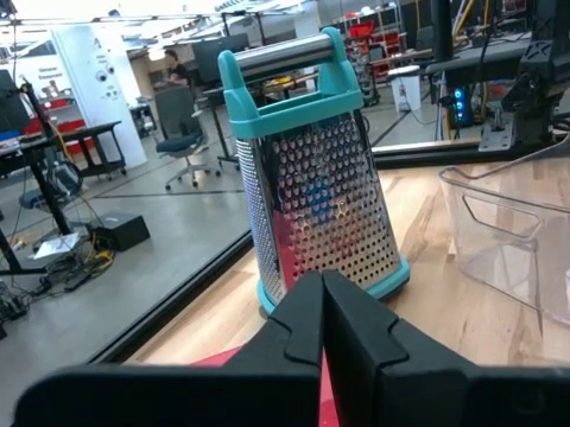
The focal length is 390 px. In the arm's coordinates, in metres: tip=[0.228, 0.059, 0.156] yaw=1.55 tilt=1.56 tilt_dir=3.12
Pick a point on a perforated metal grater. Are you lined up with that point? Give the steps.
Perforated metal grater: at (320, 218)
Going straight down, the gripper lands: below the picture
Offset right in the picture: about 0.003 m
Offset up in the picture: about 0.215 m
Picture right, in the arm's axes = (cos(yaw), sin(yaw)) = (cos(1.55), sin(1.55)) = (0.021, 1.000)
Picture up, in the arm's axes = (-sin(yaw), cos(yaw)) = (-1.000, 0.021)
Move = offset right * picture right + offset up * picture up = 0.003 * (0.021, 1.000) + 0.215 * (-1.000, 0.021) = (-0.215, 0.008) m
Goal = tip + move = (0.228, 0.059) + (-0.215, 0.008) = (0.013, 0.067) m
Length of the move = sqrt((-0.215)^2 + 0.008^2) = 0.215 m
Lined up (within 0.02 m)? 0.215 >= 0.02, so no
